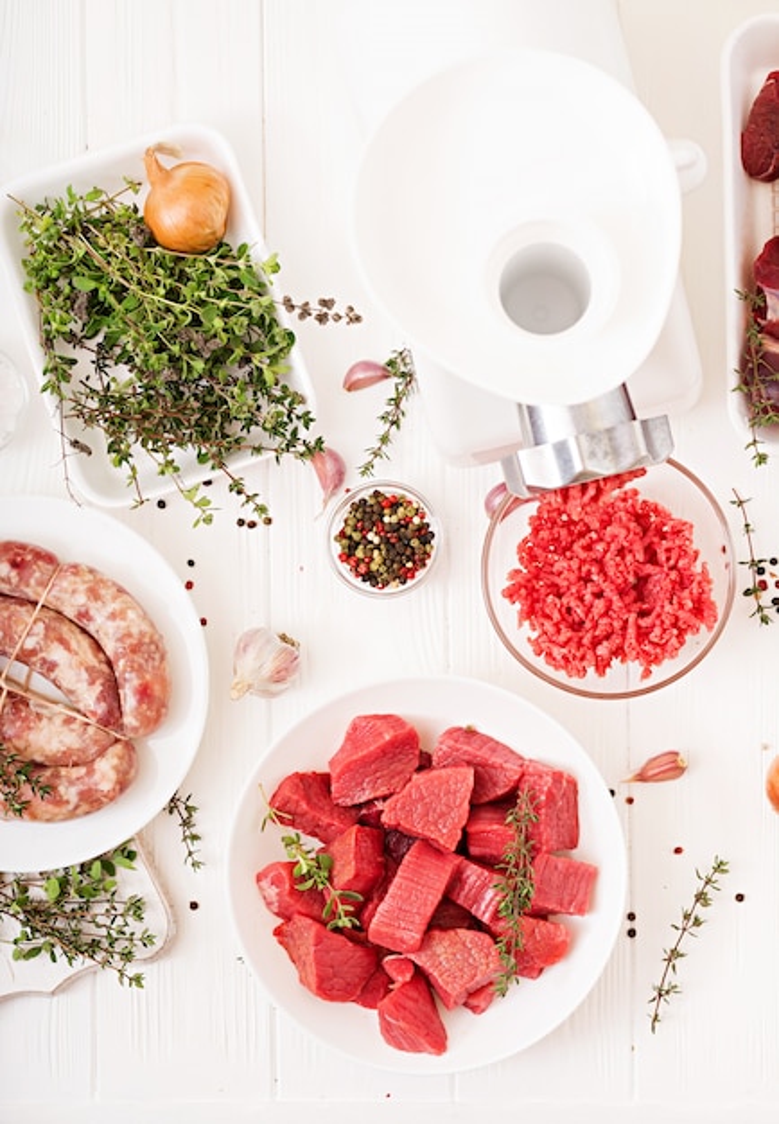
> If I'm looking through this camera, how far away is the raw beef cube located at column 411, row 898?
1.168 metres
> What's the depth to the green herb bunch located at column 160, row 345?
1.166 metres
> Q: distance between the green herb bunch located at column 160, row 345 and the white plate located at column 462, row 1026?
0.480 metres
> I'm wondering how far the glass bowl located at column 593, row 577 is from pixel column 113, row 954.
0.414 metres
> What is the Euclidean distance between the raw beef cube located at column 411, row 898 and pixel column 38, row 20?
0.637 metres
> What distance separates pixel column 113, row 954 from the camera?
1.226 metres
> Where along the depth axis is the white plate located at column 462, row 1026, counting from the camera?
1.192 metres
